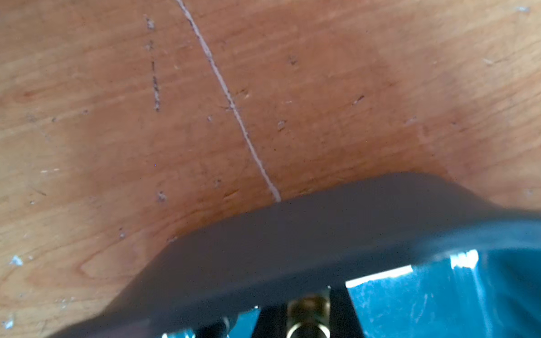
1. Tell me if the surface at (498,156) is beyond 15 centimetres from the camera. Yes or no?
No.
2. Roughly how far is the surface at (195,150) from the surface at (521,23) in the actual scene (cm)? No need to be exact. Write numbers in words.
Thirteen centimetres.
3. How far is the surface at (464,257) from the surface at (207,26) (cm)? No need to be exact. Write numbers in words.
Thirteen centimetres.
